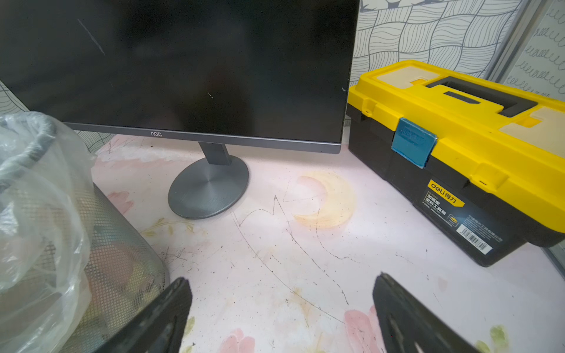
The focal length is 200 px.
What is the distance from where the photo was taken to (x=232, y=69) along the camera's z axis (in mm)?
239

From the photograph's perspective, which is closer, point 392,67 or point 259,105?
point 259,105

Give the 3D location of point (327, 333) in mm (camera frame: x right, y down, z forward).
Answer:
(67, 208, 274)

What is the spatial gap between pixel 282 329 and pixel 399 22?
0.62 m

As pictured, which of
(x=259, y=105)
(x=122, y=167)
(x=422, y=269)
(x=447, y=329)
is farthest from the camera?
(x=122, y=167)

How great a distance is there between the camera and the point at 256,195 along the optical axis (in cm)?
46.9

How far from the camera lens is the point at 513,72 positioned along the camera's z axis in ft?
1.48

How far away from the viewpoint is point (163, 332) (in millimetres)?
77

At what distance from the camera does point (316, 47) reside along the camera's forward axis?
20.0cm

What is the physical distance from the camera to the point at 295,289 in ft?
1.04

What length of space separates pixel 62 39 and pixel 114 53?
8.0cm

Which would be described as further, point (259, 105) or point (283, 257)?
point (283, 257)

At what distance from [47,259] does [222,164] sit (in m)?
0.40

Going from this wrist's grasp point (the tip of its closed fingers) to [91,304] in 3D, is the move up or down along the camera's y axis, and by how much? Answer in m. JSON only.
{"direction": "down", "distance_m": 0.077}

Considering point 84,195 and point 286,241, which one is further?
point 286,241

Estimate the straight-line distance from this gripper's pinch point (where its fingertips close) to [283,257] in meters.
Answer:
0.28

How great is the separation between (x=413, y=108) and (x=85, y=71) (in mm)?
523

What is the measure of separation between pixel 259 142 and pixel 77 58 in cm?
30.0

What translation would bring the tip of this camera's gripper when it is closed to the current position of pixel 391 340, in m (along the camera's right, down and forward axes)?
(0.046, 0.014, -0.013)

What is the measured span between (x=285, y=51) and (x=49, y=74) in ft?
1.34

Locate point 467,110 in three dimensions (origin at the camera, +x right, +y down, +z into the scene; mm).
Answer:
(269, -83, 283)

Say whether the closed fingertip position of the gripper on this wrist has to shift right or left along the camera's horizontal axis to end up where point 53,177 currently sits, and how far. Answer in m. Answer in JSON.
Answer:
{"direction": "left", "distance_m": 0.188}

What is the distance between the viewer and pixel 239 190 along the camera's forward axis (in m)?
0.47

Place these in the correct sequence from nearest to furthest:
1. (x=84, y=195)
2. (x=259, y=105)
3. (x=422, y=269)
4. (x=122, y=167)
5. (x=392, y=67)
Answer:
(x=84, y=195), (x=259, y=105), (x=422, y=269), (x=392, y=67), (x=122, y=167)

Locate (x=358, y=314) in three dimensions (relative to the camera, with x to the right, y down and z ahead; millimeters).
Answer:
(114, 190, 284)

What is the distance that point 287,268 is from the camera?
0.34 metres

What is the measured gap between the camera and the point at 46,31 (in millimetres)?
274
